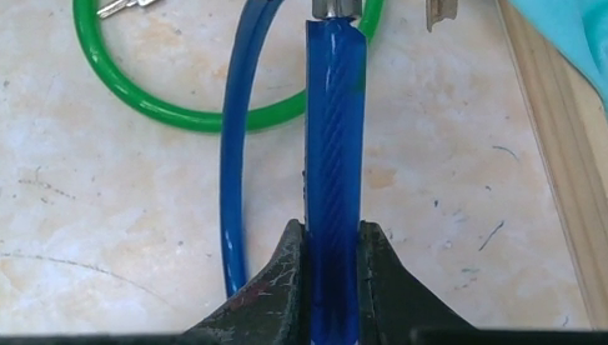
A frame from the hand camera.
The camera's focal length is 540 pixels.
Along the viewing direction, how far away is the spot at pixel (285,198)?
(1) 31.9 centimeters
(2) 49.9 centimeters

1

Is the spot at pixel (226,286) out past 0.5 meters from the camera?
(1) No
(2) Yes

1

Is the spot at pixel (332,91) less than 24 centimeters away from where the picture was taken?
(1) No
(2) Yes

2

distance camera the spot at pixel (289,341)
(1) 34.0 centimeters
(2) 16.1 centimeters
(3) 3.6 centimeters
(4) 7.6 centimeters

4

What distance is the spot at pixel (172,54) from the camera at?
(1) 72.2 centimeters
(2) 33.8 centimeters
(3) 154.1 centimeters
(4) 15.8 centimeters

2

